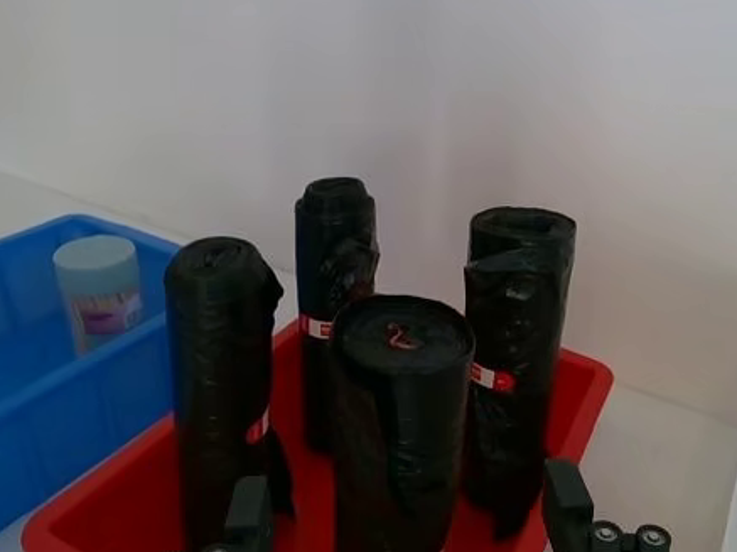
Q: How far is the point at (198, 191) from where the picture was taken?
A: ~24.2 in.
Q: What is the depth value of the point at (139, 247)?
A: ~18.7 in.
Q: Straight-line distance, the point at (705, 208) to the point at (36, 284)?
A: ~18.0 in.
